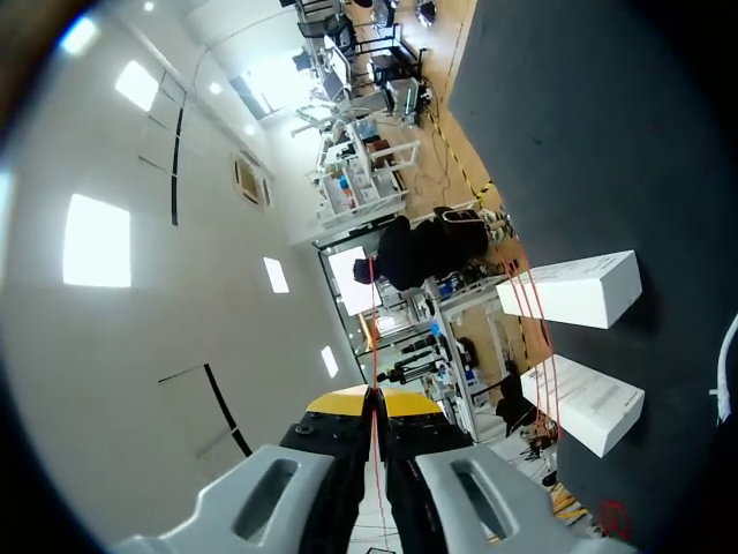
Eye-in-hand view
<question>How far back from the lens is point <364, 291> (metres)?</question>
<answer>The distance from the camera to point <364, 291> is 2.32 m.</answer>
<question>Camera distance of point <473, 278> (metres)?</question>
<answer>The image puts point <473, 278> at a depth of 2.67 m.</answer>
<question>How far does point <179, 317> lie from the point of view of this shot (metres)?</question>
<answer>Point <179, 317> is at a depth of 1.43 m.</answer>
<question>How far away from the viewer does point <243, 163> sit (metres)?</question>
<answer>Point <243, 163> sits 3.41 m from the camera.</answer>
<question>How much is the distance from point <292, 263> to point <364, 187> (metres)?</question>
<answer>Point <364, 187> lies at a distance from point <292, 263> of about 2.06 m.</answer>
<question>Work out which of point <265, 374> and point <292, 263> is closer to the camera.</question>
<answer>Of point <265, 374> and point <292, 263>, the lower depth value goes to point <265, 374>.</answer>
<question>How far does point <364, 187> lie from the point of view of this shot (metres)?</question>
<answer>Measured from the camera, point <364, 187> is 4.48 m away.</answer>
